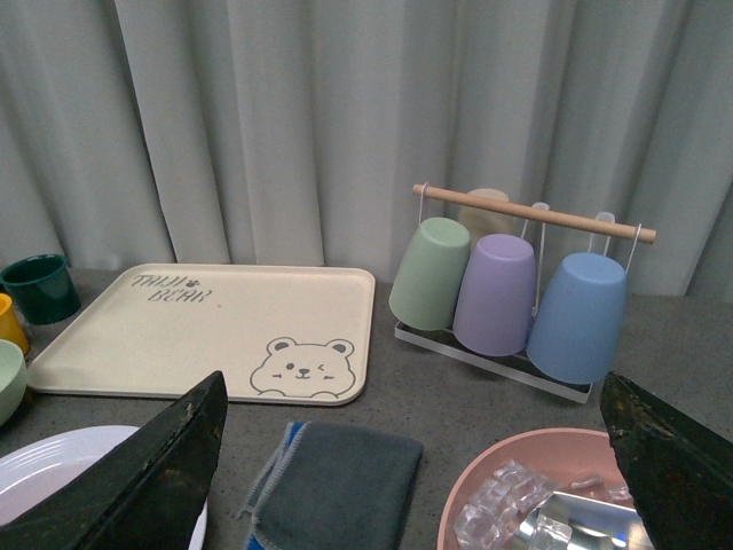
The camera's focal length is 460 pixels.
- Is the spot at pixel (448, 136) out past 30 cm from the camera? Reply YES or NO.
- YES.
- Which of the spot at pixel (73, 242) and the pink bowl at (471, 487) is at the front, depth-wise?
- It's the pink bowl at (471, 487).
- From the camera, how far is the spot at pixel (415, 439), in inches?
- About 17.3 in from the camera.
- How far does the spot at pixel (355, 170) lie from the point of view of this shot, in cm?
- Approximately 62.1 cm.
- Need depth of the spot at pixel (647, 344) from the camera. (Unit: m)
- Approximately 0.568 m.
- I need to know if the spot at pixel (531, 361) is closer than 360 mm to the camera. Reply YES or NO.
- NO.
